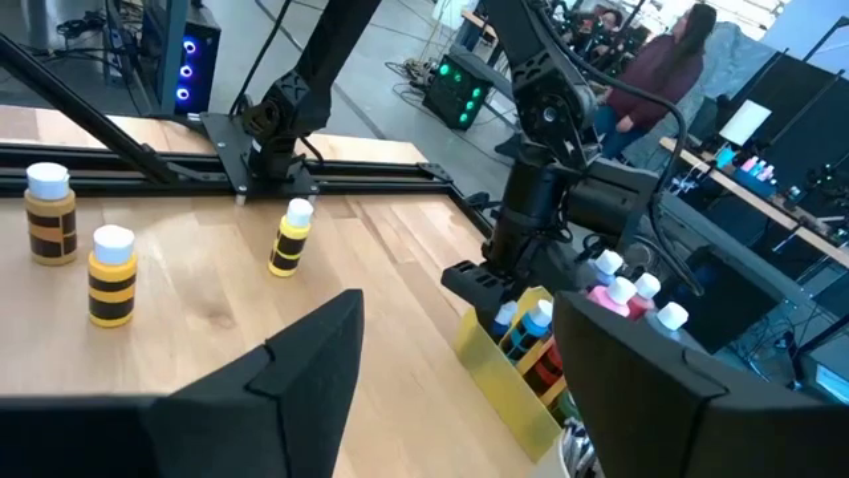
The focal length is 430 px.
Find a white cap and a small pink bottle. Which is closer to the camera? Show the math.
White cap: at (113, 238), depth: about 34.6 cm
Small pink bottle: at (614, 298), depth: about 50.0 cm
Comparison: 34.6 < 50.0
Closer: white cap
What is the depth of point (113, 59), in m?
2.122
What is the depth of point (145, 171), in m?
0.516
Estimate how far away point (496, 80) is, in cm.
363.8
